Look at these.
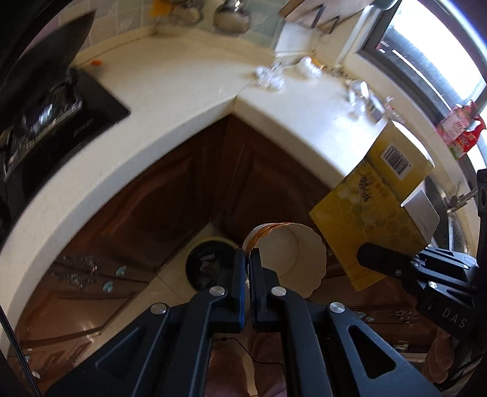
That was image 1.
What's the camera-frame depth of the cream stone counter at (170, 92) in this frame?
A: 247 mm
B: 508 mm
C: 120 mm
A: 247 mm
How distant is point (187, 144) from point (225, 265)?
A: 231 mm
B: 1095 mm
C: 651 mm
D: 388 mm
C: 651 mm
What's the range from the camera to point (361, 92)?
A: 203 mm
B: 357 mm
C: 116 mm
B: 357 mm
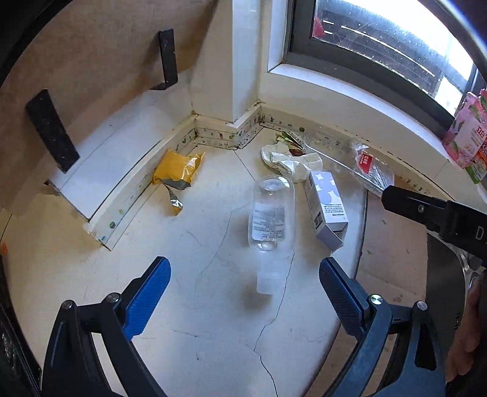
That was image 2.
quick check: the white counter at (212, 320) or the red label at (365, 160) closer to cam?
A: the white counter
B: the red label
A: the white counter
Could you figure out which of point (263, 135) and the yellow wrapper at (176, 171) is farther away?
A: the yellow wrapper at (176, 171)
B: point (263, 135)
B: point (263, 135)
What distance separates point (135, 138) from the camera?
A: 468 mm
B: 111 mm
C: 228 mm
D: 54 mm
C: 228 mm
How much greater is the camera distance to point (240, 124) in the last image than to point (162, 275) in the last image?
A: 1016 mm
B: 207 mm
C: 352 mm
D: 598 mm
B: 207 mm
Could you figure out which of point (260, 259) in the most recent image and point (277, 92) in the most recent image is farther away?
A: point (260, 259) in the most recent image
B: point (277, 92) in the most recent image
B: point (277, 92) in the most recent image
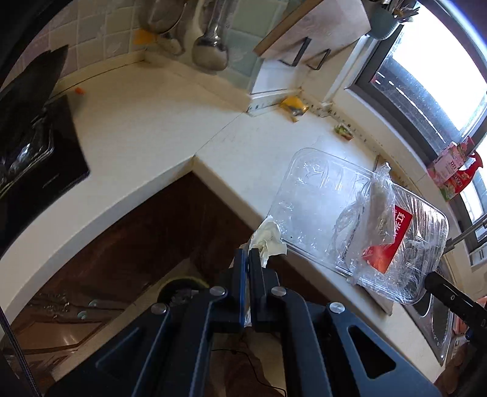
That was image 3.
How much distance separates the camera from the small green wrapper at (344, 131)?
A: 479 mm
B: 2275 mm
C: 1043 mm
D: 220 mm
A: 479 mm
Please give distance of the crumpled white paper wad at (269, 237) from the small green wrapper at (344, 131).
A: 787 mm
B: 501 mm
B: 501 mm
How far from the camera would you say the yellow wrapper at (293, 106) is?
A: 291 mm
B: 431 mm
B: 431 mm
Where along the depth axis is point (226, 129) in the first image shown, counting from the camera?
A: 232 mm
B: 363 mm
B: 363 mm
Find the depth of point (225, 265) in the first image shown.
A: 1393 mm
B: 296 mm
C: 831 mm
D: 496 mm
C: 831 mm
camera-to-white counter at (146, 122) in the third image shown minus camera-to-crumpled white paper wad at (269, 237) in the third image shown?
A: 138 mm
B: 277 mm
A: 138 mm
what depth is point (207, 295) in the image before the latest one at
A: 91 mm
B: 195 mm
B: 195 mm
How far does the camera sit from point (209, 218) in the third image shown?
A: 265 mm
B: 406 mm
B: 406 mm
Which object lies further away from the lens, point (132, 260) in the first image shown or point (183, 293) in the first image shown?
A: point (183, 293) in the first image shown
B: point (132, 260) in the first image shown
A: point (183, 293) in the first image shown
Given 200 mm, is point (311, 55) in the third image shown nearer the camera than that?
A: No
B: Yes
A: No
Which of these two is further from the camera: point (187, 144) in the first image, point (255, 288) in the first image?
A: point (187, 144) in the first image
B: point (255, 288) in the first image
A: point (187, 144) in the first image
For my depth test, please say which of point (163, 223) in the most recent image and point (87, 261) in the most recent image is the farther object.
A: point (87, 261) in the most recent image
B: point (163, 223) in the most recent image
B: point (163, 223) in the most recent image
